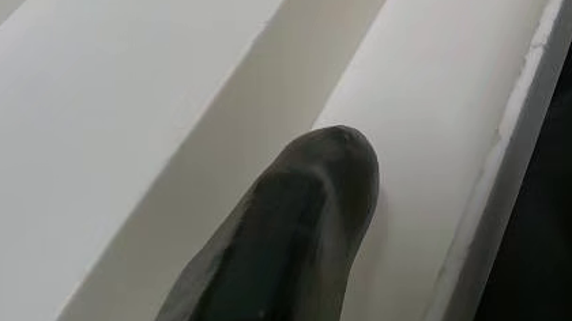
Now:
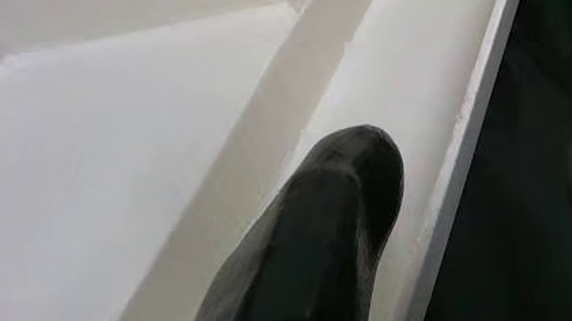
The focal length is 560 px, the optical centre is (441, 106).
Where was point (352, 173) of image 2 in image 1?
on the gripper
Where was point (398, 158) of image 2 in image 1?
on the gripper
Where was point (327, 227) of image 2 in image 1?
on the gripper
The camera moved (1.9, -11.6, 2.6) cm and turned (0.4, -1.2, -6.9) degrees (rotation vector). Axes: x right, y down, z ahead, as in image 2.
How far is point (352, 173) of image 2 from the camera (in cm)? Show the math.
Same point in image 1: it moves with the camera, so can't triangulate
Depth by eye ≈ 7.9 cm
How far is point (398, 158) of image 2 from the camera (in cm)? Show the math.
Same point in image 1: it moves with the camera, so can't triangulate
Depth by eye ≈ 9.9 cm
